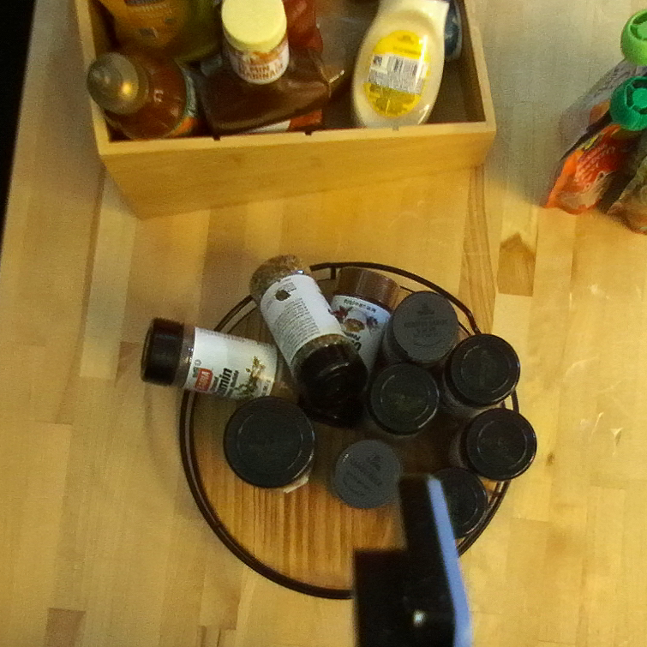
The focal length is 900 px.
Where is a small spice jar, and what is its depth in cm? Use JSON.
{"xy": [265, 436], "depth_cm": 53.1}
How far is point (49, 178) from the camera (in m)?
0.698
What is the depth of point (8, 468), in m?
0.683
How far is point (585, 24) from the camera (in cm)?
70.5
